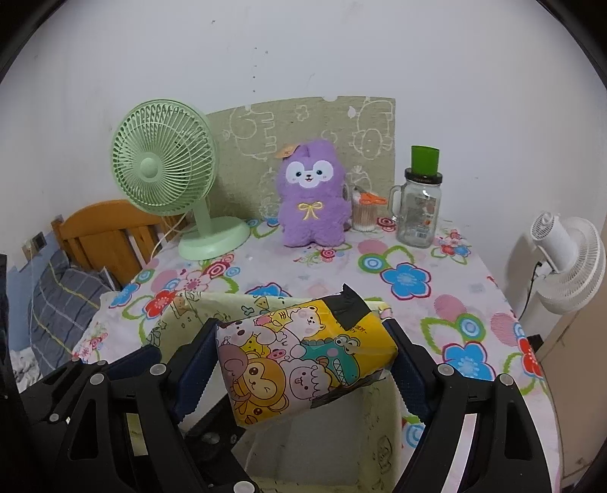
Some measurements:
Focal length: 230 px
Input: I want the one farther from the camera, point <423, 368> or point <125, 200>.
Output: point <125, 200>
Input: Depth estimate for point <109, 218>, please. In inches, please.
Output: 23.9 inches
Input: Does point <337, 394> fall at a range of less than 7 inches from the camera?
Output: yep
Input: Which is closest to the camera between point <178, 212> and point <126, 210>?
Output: point <178, 212>
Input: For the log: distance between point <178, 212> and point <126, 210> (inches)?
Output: 15.4 inches
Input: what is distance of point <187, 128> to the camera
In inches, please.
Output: 11.2 inches
